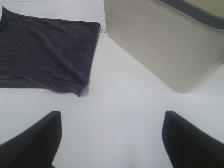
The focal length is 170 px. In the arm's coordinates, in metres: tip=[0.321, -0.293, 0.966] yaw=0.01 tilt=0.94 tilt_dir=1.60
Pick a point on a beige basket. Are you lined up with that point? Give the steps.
Beige basket: pixel (164, 49)
Spot straight below the gripper: (112, 167)
Error right in the image: about 0.112 m
Error up in the image: about 0.210 m
Image right, in the arm's axes = (cos(yaw), sin(yaw)) = (cos(0.01), sin(0.01)) = (1.000, 0.010)
Image up, in the arm's axes = (-sin(yaw), cos(yaw)) = (-0.010, 1.000)
Move = error right * image right + error up * image up = 0.112 * (1.000, 0.010) + 0.210 * (-0.010, 1.000) = (0.110, 0.211) m
Target = tip + move = (0.321, -0.293) + (0.110, 0.211) = (0.431, -0.082) m
Distance to move = sqrt(0.110^2 + 0.211^2) = 0.238 m
Lined up (within 0.02 m)? 0.238 >= 0.02, so no
